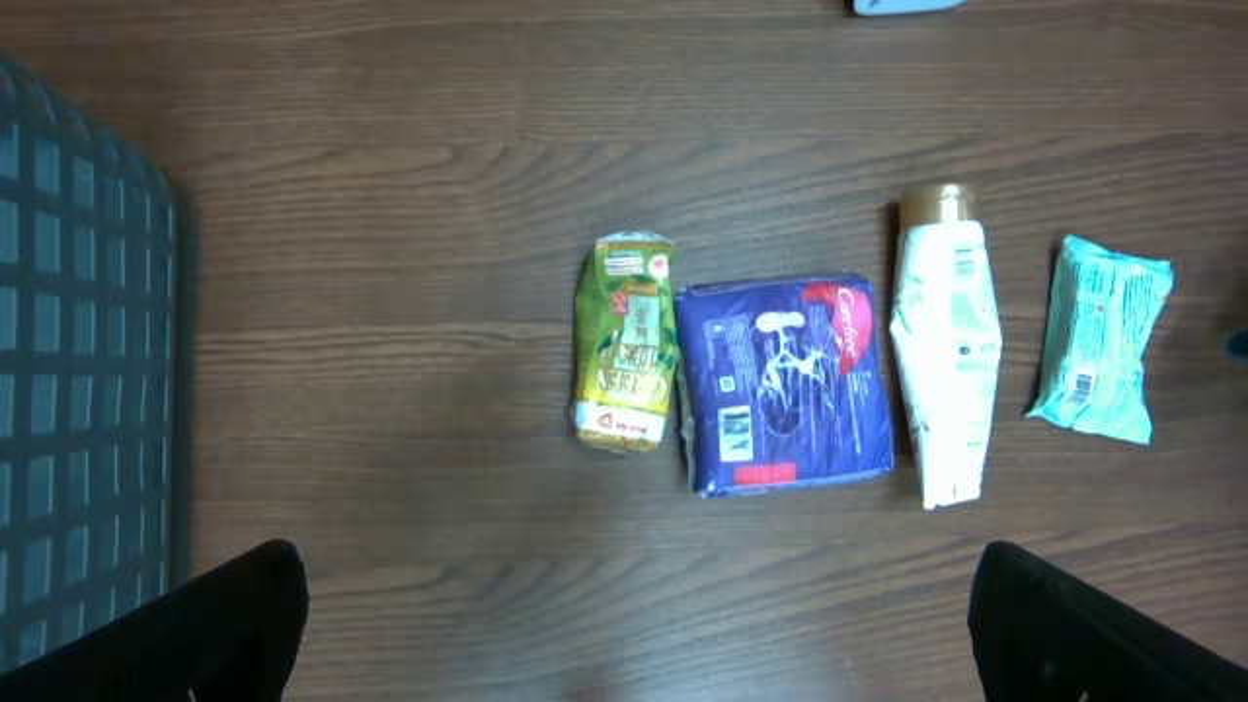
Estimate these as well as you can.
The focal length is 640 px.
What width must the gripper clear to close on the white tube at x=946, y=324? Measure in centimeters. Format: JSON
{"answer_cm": 6.5}

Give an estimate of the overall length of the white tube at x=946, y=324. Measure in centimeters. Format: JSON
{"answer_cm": 20.7}

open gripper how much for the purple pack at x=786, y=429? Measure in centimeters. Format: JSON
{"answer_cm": 12.0}

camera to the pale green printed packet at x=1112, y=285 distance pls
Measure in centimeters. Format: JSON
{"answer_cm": 42.7}

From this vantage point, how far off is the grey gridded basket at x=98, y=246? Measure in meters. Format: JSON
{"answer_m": 0.313}

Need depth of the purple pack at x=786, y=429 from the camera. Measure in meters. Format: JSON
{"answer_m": 0.376}

